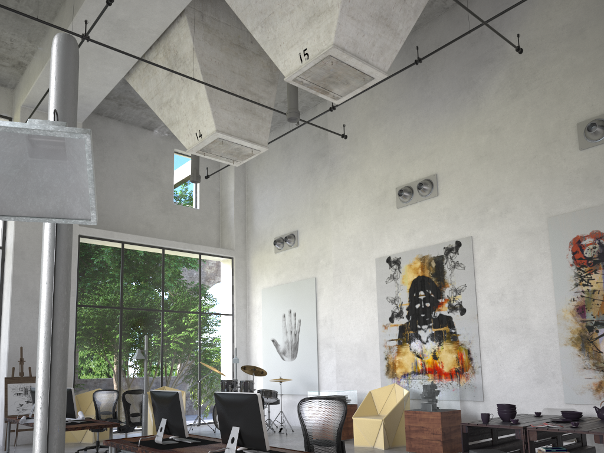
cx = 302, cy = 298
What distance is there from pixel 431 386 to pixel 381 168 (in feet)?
53.3

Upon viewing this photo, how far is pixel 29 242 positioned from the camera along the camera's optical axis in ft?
39.3

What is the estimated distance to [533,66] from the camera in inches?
353

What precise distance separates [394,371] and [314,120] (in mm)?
7289

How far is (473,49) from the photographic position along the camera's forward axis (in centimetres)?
990

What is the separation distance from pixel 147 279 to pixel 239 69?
2486 cm

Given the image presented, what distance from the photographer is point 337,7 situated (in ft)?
23.2

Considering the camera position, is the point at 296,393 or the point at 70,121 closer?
the point at 70,121

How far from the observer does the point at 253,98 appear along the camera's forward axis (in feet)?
33.2

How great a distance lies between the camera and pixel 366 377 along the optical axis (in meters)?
11.4

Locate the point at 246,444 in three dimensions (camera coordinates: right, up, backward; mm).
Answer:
(-471, -1246, -4425)

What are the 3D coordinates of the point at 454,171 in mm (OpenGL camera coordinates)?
(2950, 2450, -10025)

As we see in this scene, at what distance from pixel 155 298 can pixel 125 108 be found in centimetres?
1983

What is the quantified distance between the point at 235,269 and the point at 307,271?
9.32ft

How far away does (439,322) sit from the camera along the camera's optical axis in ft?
32.8

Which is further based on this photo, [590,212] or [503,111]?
[503,111]

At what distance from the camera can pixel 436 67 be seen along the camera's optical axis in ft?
34.5

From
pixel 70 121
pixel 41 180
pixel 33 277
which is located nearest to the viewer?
pixel 70 121

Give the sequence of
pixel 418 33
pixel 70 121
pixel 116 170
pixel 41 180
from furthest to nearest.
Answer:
pixel 116 170
pixel 41 180
pixel 418 33
pixel 70 121

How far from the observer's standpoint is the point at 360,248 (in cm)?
1176

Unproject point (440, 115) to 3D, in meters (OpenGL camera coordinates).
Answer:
(2.78, 3.65, -10.36)

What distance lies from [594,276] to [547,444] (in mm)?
3387

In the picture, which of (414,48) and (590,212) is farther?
(414,48)
